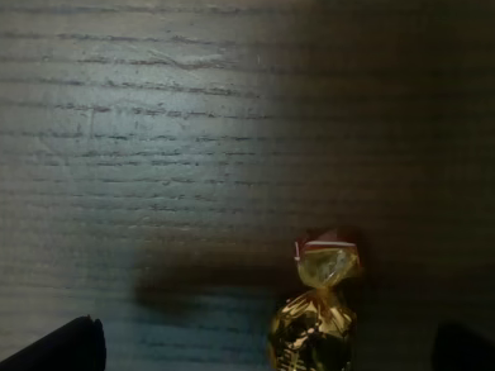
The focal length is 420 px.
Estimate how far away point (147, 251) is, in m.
0.108
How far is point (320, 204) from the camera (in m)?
0.104
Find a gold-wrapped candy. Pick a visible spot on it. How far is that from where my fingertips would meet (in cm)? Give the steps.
Where the fingertips would meet: pixel (275, 322), depth ≈ 9.9 cm
Gold-wrapped candy: pixel (314, 322), depth ≈ 9.7 cm
Ahead = object depth - fingertip depth = 9.7 - 9.9 = -0.2 cm
Right of the fingertips ≈ 0.9 cm
Down from the fingertips ≈ -0.1 cm
Straight-line distance = √(ahead² + right² + down²) = √((-0.2)² + 0.9² + (-0.1)²) = 0.9 cm
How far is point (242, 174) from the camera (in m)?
0.103
